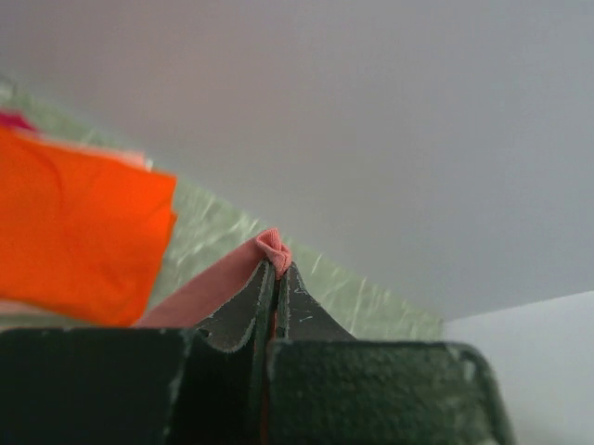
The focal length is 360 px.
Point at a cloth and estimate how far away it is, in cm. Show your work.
Location: (87, 220)
Endpoints: (48, 309), (92, 155)
Span in pixels = √((92 - 48)² + (309 - 155)²) = 160 px
Actual span ≈ 19.5 cm
Depth = focal length · actual span / span in pixels = 360 · 19.5 / 160 = 43.9 cm
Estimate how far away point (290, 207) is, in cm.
71.7
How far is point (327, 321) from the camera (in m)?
0.085
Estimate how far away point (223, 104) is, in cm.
53.6
